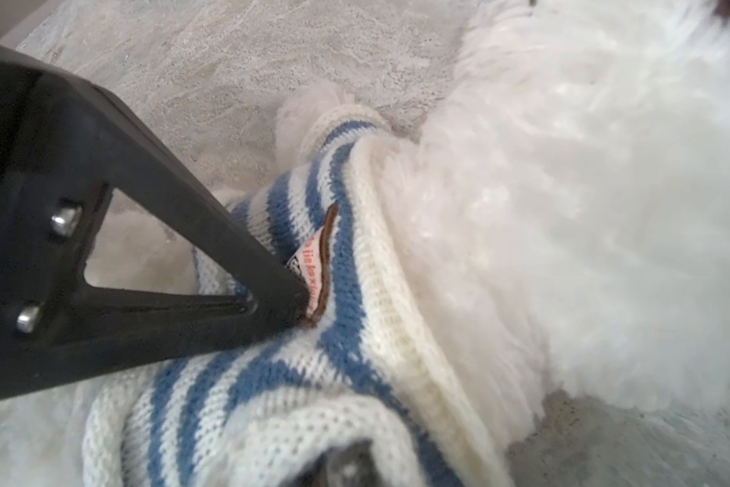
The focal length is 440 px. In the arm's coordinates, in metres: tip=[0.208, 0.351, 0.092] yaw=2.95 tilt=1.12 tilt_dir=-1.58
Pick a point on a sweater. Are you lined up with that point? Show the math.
Sweater: at (292, 387)
Where the gripper would land if lowered vertically: (314, 451)
Error right in the image ~ -0.002 m
Error up in the image ~ 0.010 m
Image right, in the arm's axes = (cos(yaw), sin(yaw)) = (cos(2.95), sin(2.95)) = (-0.982, 0.190)
Image up, in the arm's axes = (-sin(yaw), cos(yaw)) = (-0.190, -0.982)
Move = error right * image right + error up * image up = -0.002 * (-0.982, 0.190) + 0.010 * (-0.190, -0.982) = (0.000, -0.010) m
Target = tip + move = (0.208, 0.351) + (0.000, -0.010) = (0.208, 0.341) m
Distance to move = sqrt(0.000**2 + (-0.010)**2) = 0.010 m
Lined up (within 0.02 m)? 0.010 < 0.02, so yes
